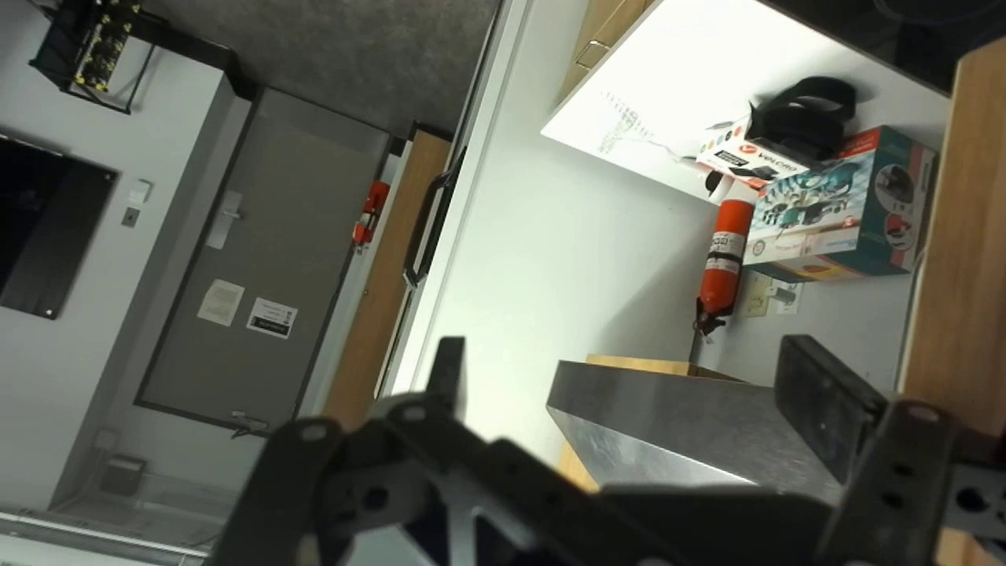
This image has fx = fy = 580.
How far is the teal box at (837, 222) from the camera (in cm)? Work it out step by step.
Real span: about 27.0 cm
Edges: (828, 278), (853, 137)
Span in the image = sqrt((853 - 828)^2 + (278 - 137)^2) = 143 px
Depth = focal length * real span / span in the image = 580 * 27.0 / 143 = 109.5 cm
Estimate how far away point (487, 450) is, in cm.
9.6
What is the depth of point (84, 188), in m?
3.70
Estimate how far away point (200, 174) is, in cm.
408.4
